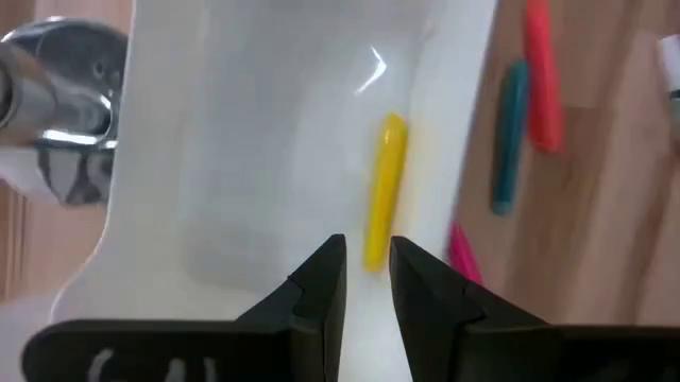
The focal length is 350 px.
[request] Side offset from my fingertips to the yellow marker at (395, 127) in metres?
[reply] right 0.019
[request] Side offset from my fingertips to the pink marker at (461, 258) in metres?
[reply] right 0.059
[request] up or down in the picture so the gripper points at the yellow marker at (395, 127)
[reply] up
[request] Robot, how far forward along the approach axis is the yellow marker at (395, 127) from your fingertips in metres? Digits only.
[reply] 0.099
[request] How far ahead of your fingertips is the pink marker at (461, 258), counting only the way the gripper faces in metres? Digits only.
[reply] 0.079
